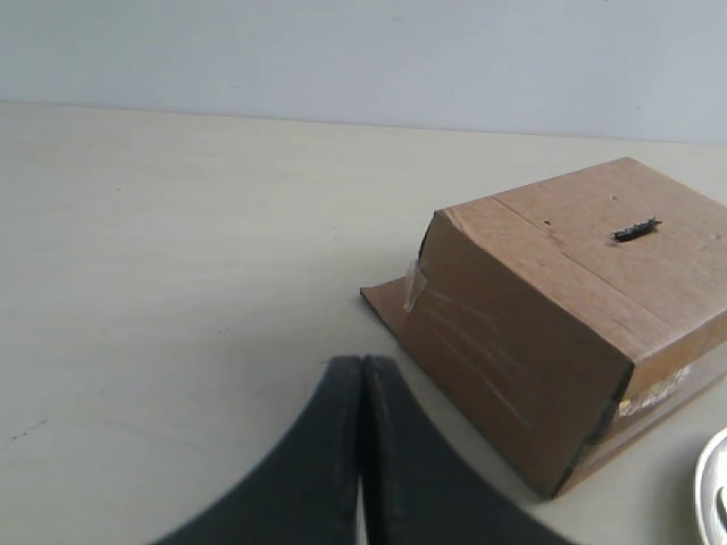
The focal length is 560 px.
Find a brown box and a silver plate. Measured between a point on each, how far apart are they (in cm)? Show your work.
Brown box: at (566, 335), depth ≈ 25.5 cm
Silver plate: at (710, 479), depth ≈ 31.2 cm
Gap in the image plane ≈ 13.4 cm
Depth gap = 31.2 - 25.5 = 5.7 cm
Total distance = sqrt(gap in the image plane^2 + depth gap^2) = sqrt(13.4^2 + 5.7^2) = 14.6 cm
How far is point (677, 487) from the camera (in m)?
0.31
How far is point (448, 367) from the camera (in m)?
0.33
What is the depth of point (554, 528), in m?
0.28
